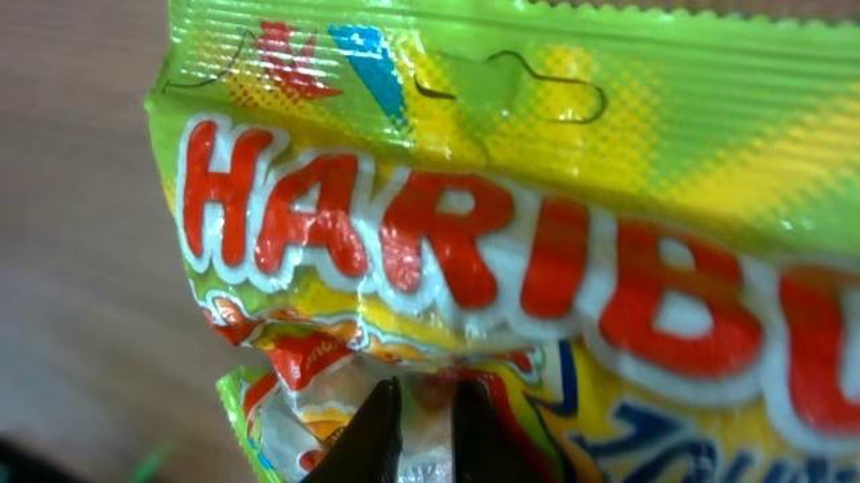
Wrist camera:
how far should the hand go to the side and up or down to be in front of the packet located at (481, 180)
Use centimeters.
0.9 centimeters to the right, then 5.0 centimeters up
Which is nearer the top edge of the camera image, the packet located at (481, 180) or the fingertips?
the packet located at (481, 180)
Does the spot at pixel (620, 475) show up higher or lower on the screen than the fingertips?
lower
